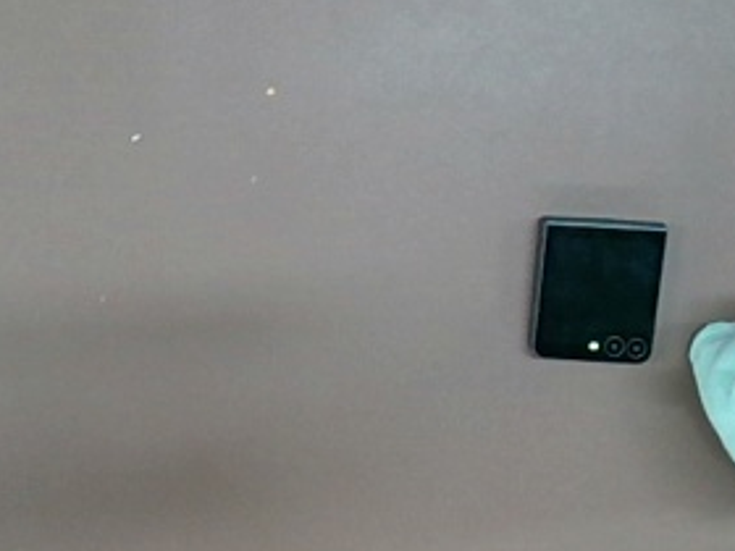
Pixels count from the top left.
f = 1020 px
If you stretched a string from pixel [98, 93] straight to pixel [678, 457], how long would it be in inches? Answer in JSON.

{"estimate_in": 16.1}

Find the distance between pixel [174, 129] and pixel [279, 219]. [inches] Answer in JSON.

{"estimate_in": 3.1}

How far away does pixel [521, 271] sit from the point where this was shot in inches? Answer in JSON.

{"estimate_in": 23.9}

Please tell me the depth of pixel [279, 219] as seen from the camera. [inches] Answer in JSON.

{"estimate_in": 23.6}

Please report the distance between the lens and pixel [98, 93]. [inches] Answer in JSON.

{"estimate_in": 23.2}

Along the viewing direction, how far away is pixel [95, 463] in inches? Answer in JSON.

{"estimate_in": 24.3}

